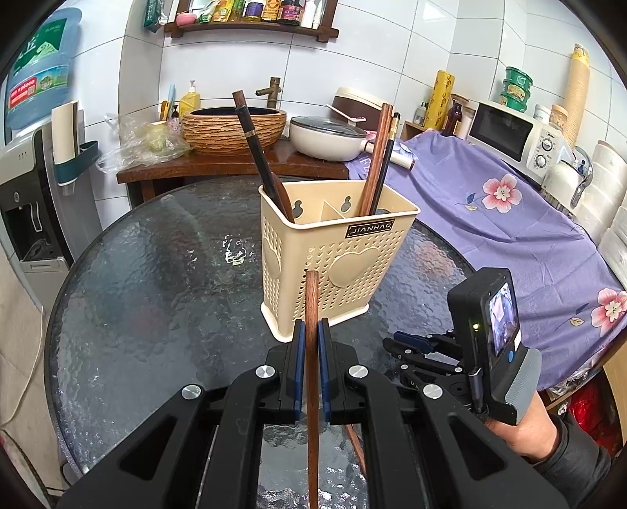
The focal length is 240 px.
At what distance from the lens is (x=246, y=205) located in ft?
1.58

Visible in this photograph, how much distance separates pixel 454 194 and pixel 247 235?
2.491 feet

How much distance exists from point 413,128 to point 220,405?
1.43m

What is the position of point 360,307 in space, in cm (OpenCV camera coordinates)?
(6.2, 5.7, 30.6)

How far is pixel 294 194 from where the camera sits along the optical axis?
0.716ft

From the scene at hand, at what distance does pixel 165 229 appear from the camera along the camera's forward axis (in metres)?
0.38

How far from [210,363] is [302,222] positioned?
7.04 inches

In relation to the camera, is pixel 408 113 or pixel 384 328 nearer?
pixel 384 328

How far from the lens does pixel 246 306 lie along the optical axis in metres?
0.29

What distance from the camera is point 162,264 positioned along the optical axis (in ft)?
1.03

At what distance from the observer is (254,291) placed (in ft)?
1.02

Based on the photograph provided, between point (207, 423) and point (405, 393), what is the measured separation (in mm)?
67

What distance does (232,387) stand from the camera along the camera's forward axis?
2.77 inches

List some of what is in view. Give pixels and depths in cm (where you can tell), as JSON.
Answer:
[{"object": "purple flowered cloth", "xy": [510, 235], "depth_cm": 58.1}, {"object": "brown wooden-handled utensil", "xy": [312, 376], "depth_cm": 11.7}, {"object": "round glass table", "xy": [157, 282]}, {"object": "cream utensil holder", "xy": [337, 255], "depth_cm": 19.6}, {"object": "water dispenser", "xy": [28, 176]}]

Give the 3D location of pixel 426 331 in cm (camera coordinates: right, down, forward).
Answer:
(16.2, 9.6, 30.5)

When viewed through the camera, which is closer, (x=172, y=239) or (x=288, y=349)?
(x=288, y=349)

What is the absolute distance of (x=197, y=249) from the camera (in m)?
0.35

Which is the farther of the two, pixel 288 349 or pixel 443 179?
pixel 443 179
